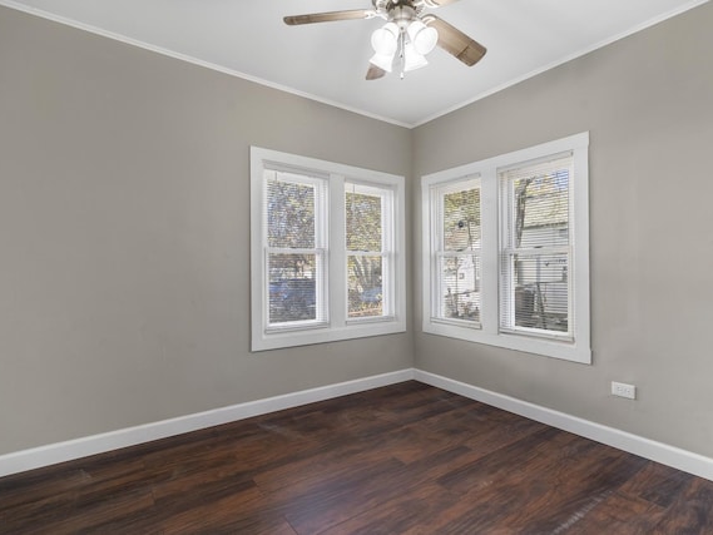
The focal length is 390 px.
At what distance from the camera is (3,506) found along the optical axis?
2076 mm

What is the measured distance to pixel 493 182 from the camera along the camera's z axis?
3435 mm

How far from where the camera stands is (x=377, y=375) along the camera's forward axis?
158 inches

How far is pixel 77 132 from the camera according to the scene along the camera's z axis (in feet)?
8.52

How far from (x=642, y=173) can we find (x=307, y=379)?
3.02 meters

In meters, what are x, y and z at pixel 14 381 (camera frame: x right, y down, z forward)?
(-2.06, 0.69, 2.41)

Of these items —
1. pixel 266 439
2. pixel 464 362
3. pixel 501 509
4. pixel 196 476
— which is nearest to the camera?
pixel 501 509

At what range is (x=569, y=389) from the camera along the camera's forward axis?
2.90 m

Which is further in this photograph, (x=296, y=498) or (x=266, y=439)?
(x=266, y=439)

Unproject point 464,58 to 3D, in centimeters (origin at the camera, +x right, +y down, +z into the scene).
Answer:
(63, -121, 225)

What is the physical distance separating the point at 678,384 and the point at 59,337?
12.8 ft

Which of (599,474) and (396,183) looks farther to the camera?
(396,183)

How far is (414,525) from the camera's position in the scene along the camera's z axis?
1.88m

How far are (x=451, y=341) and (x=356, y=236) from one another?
4.67ft

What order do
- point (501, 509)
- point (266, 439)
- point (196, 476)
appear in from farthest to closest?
point (266, 439)
point (196, 476)
point (501, 509)

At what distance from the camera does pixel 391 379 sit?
4089mm

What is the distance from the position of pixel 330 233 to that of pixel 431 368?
70.0 inches

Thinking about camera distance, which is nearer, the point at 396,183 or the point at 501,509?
the point at 501,509

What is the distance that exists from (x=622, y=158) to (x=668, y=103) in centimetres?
39

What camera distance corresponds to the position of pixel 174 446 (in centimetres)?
273

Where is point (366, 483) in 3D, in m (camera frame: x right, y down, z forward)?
(0.06, 1.25, 2.26)

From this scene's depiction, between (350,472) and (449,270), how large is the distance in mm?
2274

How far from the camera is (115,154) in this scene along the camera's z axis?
2.72 metres
